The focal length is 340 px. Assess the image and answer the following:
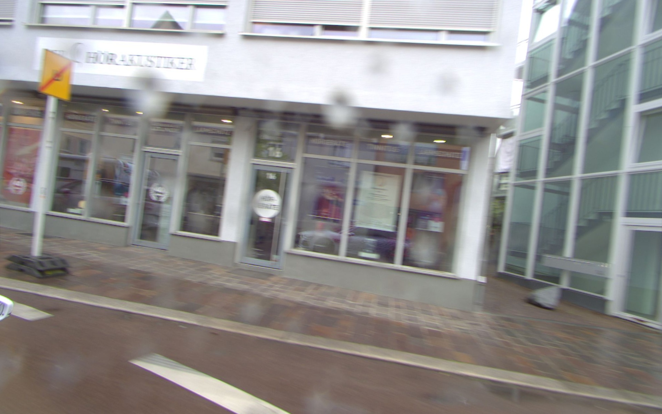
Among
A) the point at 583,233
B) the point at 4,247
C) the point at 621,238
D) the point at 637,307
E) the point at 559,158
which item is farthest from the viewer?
the point at 559,158

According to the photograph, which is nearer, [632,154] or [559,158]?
[632,154]

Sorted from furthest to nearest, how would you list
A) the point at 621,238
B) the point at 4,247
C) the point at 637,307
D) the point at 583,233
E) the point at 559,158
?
the point at 559,158 → the point at 583,233 → the point at 637,307 → the point at 621,238 → the point at 4,247

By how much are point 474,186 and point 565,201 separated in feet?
26.2

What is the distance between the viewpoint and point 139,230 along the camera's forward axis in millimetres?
7882

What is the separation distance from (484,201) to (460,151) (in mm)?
1617

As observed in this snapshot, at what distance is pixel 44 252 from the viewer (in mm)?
6415

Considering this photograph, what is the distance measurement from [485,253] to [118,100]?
8476mm

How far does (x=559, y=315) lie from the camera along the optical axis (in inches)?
289

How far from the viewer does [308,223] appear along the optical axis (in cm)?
1108

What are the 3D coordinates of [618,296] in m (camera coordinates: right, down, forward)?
(6.71, 1.81, 7.99)

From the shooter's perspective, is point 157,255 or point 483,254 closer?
point 483,254

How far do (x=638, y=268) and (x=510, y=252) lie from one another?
4.97m

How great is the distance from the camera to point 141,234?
26.0 ft

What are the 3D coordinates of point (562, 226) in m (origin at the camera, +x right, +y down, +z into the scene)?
(8.34, 0.36, 12.33)

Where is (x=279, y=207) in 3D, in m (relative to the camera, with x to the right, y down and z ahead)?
(-1.14, -0.18, 7.32)

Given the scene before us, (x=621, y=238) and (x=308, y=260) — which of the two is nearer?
(x=308, y=260)

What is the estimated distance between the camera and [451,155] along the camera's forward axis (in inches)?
268

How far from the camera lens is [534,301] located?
8.03 metres

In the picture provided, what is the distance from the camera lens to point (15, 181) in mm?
8528

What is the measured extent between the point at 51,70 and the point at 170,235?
3710mm

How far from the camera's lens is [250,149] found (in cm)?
752

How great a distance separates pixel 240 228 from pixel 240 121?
2.26 meters
